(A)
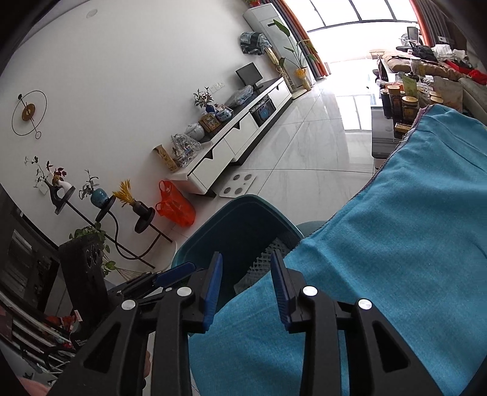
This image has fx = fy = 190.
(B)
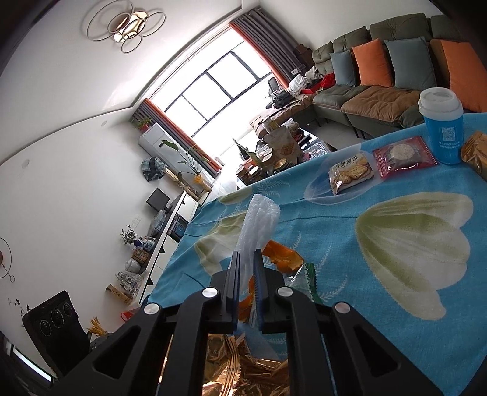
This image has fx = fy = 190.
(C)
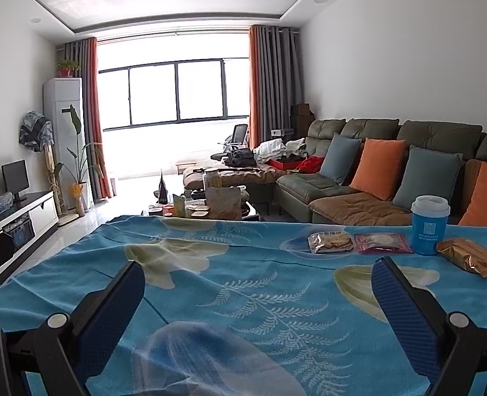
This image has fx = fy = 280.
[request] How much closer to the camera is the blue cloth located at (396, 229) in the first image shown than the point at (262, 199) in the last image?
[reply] 2.43 metres
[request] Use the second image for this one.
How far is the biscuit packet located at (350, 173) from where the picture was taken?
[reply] 0.20 metres
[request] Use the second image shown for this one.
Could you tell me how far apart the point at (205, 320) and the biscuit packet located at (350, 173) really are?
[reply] 0.22 metres
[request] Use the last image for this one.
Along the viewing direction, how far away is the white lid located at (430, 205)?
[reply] 0.31 metres
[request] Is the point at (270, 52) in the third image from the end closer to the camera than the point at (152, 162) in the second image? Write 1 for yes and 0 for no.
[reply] 1
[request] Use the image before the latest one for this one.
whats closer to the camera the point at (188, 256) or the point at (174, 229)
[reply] The point at (188, 256)
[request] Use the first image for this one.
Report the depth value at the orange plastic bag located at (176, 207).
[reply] 1.47 metres
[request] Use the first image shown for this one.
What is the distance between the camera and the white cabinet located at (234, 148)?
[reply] 1.70 metres
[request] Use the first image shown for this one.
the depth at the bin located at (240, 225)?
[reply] 0.33 metres
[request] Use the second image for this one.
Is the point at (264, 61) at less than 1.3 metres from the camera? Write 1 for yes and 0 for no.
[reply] 0
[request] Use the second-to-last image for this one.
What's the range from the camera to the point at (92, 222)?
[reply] 1.65 metres
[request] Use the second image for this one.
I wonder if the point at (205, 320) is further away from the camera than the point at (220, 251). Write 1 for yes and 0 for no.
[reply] 0
